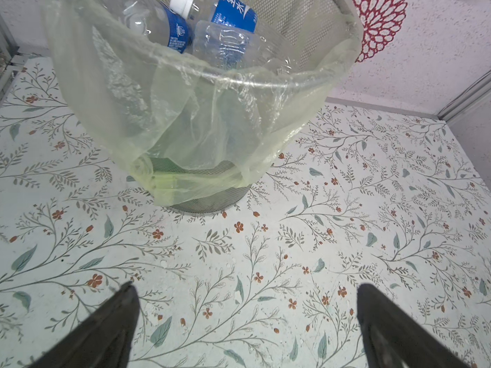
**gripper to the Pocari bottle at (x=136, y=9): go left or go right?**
Confirmed: left.

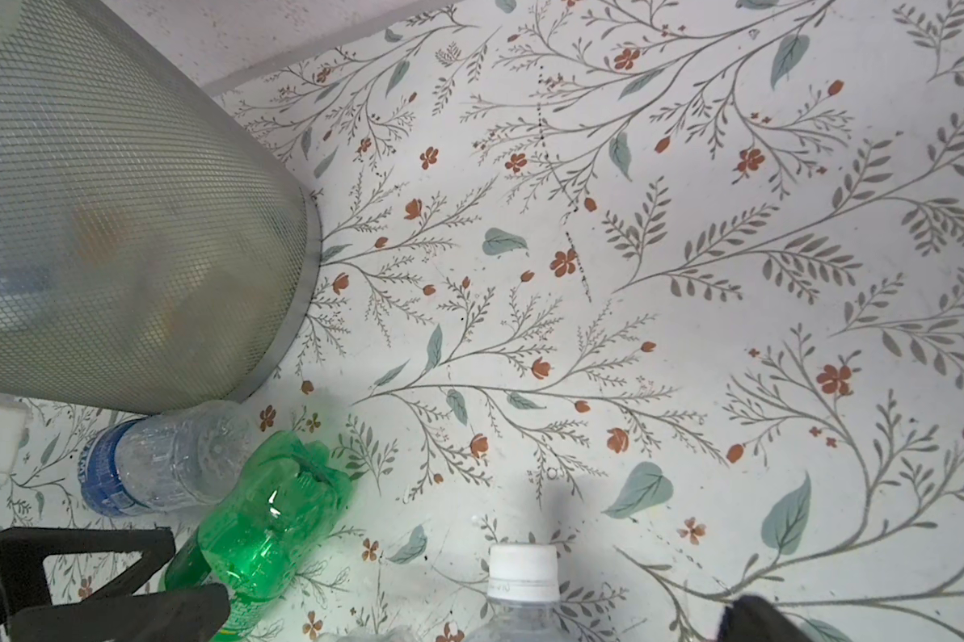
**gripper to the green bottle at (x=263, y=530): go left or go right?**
Confirmed: left.

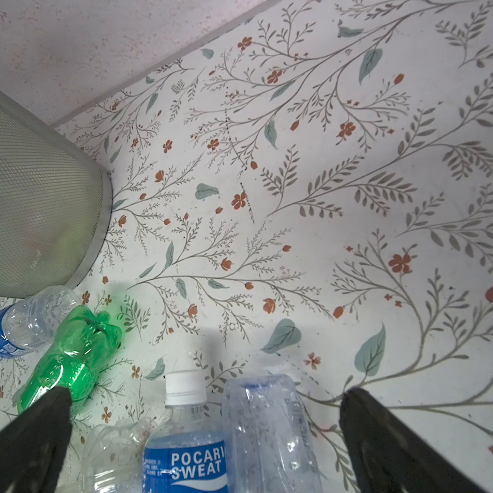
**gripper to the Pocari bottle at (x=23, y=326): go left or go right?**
Confirmed: left.

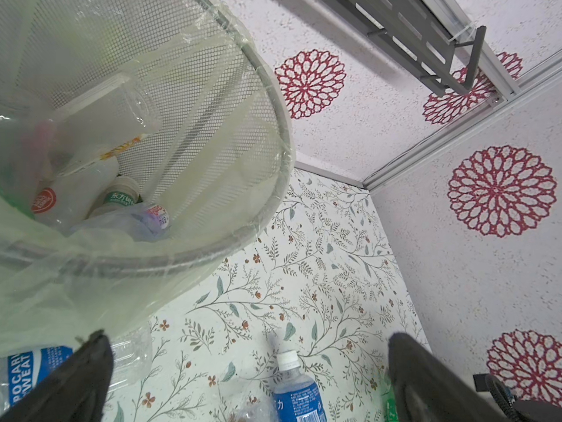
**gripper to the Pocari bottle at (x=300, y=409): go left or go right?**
Confirmed: right.

